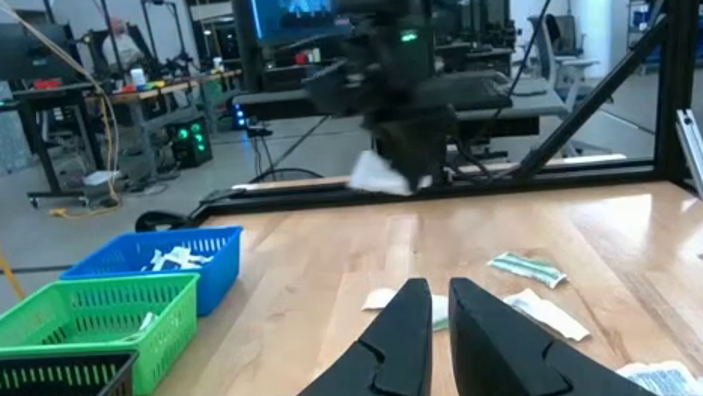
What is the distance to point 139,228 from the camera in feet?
2.25

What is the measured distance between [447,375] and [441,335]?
0.05m

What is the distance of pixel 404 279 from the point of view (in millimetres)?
514

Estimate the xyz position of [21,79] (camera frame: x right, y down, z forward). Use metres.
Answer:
(-2.597, -0.938, 4.056)

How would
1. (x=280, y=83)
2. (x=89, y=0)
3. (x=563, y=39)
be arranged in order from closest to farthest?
(x=280, y=83), (x=563, y=39), (x=89, y=0)

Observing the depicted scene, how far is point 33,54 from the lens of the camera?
13.470ft

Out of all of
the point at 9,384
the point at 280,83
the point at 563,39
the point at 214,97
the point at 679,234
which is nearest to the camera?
the point at 9,384

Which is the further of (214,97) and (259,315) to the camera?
(214,97)

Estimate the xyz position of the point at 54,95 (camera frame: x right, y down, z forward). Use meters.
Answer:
(-2.386, -0.824, 4.124)

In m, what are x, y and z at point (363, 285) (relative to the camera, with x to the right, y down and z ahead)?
(0.013, 0.092, 0.511)

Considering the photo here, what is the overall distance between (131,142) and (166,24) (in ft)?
3.67

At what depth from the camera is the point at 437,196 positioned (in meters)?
0.75

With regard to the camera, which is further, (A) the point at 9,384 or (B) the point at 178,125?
(B) the point at 178,125

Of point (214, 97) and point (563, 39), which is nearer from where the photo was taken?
point (563, 39)

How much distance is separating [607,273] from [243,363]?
355 mm

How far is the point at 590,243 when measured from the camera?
1.750 feet

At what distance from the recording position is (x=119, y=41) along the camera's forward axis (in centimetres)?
425.4

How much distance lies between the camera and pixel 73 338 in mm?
476

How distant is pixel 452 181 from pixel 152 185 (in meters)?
4.19

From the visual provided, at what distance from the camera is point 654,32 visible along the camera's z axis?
644 millimetres

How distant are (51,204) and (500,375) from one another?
5052 millimetres

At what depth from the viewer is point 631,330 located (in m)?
0.37

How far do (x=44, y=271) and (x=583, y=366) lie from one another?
3.44m
